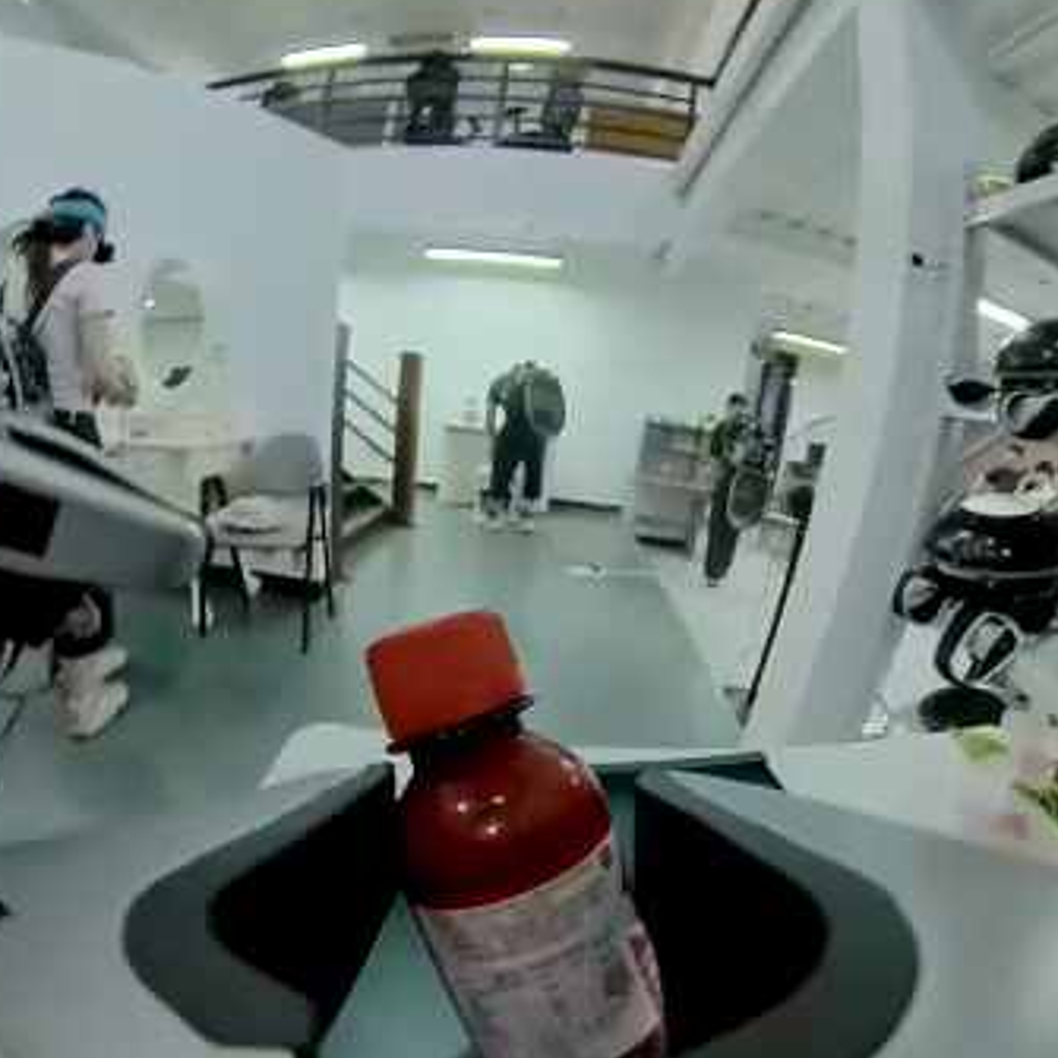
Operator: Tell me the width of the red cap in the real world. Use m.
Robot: 0.028m
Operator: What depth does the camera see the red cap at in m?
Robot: 0.086m
